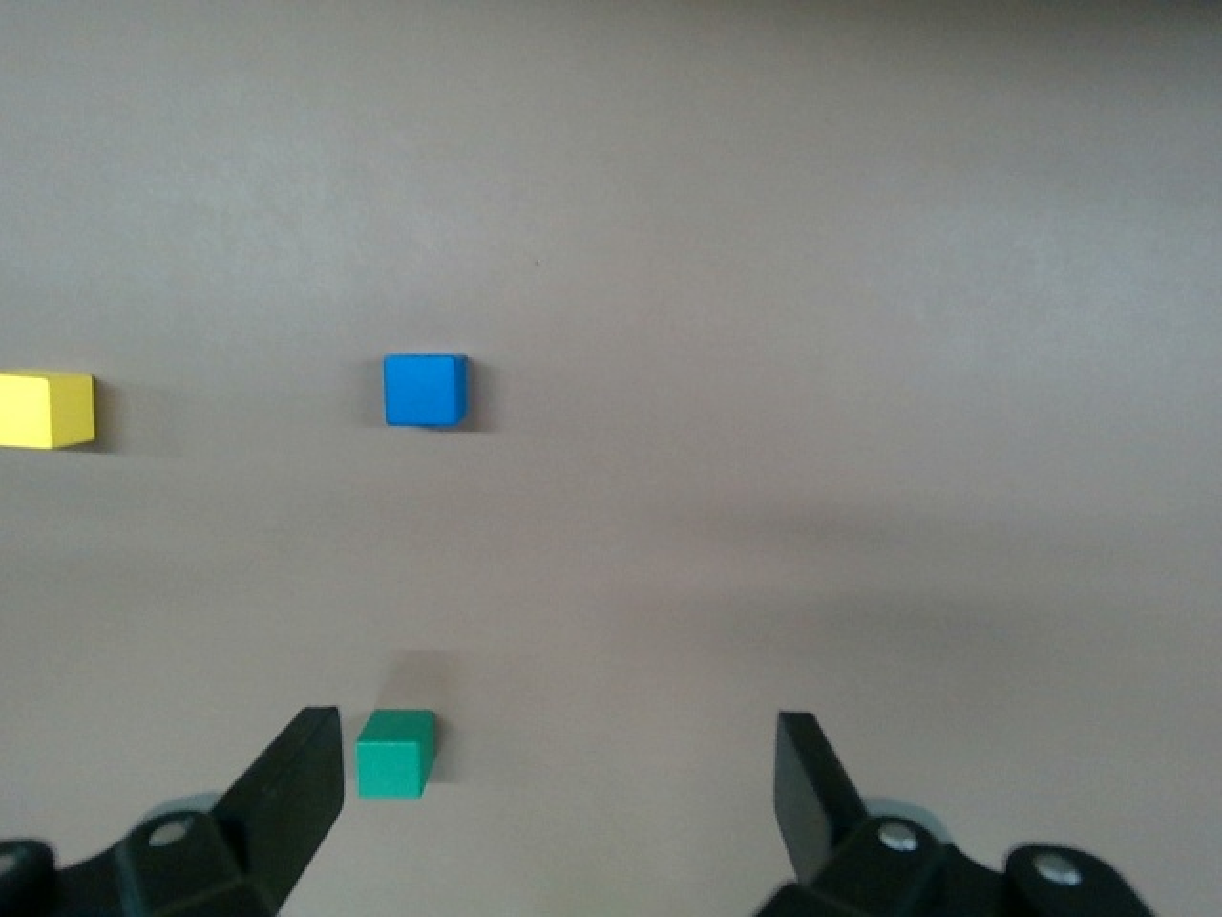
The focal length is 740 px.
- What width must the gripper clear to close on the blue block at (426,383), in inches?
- 2.2 in
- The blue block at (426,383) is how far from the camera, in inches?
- 20.3 in
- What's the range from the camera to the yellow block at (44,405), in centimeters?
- 50.8 cm
